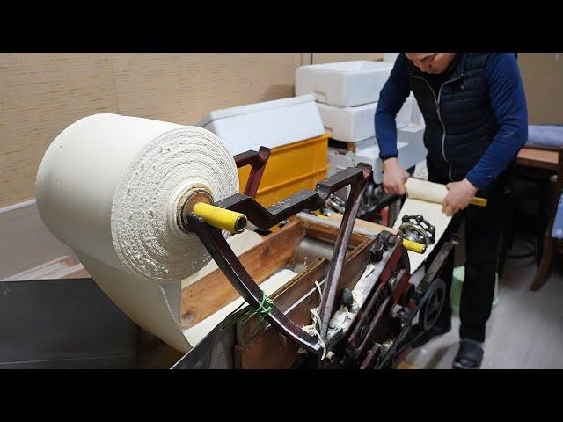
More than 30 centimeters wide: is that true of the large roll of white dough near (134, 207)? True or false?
true
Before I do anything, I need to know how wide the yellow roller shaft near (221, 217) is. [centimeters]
The real-world width of the yellow roller shaft near (221, 217) is close to 3.8 centimeters.
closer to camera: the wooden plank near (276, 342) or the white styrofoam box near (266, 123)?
In this photo, of the wooden plank near (276, 342) and the white styrofoam box near (266, 123), the one closer to the camera is the wooden plank.
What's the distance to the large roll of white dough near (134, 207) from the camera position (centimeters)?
The camera is separated from the large roll of white dough near (134, 207) by 140.7 centimeters.
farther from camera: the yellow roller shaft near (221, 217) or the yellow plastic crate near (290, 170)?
Seen from the camera, of the yellow roller shaft near (221, 217) and the yellow plastic crate near (290, 170) the further one is the yellow plastic crate.
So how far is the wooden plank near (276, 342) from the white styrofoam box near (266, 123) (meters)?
The segment joining the wooden plank near (276, 342) and the white styrofoam box near (266, 123) has a length of 1.126 meters.
